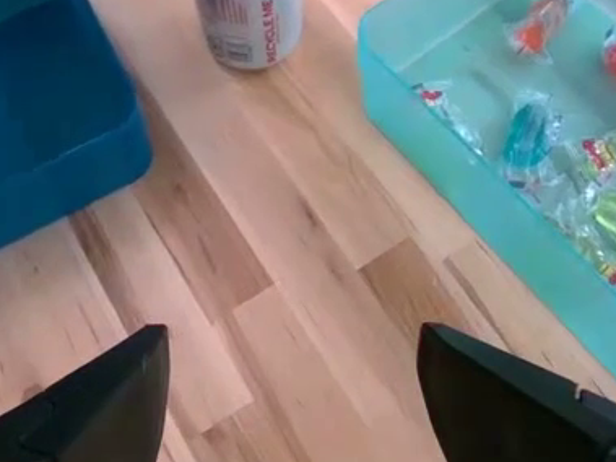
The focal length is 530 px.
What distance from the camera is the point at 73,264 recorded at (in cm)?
30.8

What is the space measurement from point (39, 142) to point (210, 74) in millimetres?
123

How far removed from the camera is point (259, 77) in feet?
1.162

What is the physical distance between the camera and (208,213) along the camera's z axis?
0.321m

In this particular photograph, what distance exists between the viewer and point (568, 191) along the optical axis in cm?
31.5

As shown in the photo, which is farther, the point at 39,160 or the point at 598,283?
the point at 39,160

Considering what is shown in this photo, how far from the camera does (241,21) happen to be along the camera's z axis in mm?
306

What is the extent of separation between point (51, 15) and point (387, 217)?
11.05 inches

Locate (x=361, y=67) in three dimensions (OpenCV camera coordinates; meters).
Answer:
(0.029, -0.091, 0.305)

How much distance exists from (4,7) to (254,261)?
26.2cm

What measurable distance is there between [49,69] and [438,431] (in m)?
0.361

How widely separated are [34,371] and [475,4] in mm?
359

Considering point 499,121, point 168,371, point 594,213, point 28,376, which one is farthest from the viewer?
point 499,121

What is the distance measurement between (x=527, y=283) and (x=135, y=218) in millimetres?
232

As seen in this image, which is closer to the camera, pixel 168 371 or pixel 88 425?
pixel 88 425

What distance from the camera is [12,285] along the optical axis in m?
0.303

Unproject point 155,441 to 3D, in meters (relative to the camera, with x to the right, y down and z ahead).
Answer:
(-0.027, 0.038, 0.090)

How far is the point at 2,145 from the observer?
0.335 meters

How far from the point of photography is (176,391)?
0.285m

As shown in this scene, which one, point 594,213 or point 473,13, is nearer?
point 594,213

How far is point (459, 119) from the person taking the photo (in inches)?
13.41

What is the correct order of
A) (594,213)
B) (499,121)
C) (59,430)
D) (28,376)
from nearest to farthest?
(59,430), (28,376), (594,213), (499,121)

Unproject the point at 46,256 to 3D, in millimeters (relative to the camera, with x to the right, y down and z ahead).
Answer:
(-162, 15, 310)
